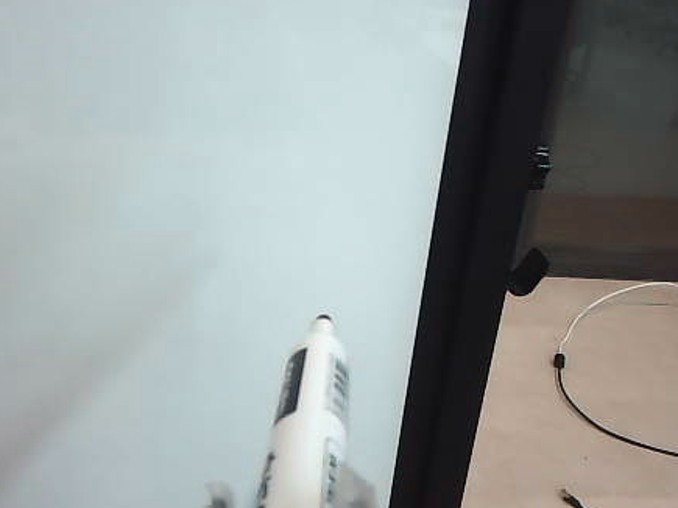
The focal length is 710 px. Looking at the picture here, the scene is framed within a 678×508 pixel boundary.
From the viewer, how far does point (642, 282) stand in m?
2.246

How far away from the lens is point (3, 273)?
31.9 cm

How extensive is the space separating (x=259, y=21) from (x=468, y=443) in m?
0.231

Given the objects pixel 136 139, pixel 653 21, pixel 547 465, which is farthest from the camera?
pixel 653 21

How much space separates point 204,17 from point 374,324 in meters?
0.160

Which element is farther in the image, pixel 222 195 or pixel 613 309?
pixel 613 309

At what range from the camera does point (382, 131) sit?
0.995 feet

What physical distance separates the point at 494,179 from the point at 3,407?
0.840 feet

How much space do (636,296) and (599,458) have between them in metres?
0.833

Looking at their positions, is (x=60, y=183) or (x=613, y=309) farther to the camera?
(x=613, y=309)

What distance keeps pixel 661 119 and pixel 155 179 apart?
2009 mm

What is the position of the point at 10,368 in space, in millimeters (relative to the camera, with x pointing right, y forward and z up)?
(-155, 339, -54)

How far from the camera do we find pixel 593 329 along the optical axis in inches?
76.56

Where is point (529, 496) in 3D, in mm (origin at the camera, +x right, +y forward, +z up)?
(362, 1357, -461)

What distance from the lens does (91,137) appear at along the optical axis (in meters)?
0.296

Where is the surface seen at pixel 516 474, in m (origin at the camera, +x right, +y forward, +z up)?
(0.350, 1.403, -0.434)

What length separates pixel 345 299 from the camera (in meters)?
0.337

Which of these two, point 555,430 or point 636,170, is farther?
point 636,170

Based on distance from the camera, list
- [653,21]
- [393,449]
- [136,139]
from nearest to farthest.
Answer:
[136,139]
[393,449]
[653,21]

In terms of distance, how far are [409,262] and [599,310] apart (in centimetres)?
187.1

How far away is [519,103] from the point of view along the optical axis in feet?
0.940

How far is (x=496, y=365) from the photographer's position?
1746 millimetres

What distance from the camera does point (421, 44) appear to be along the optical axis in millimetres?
288
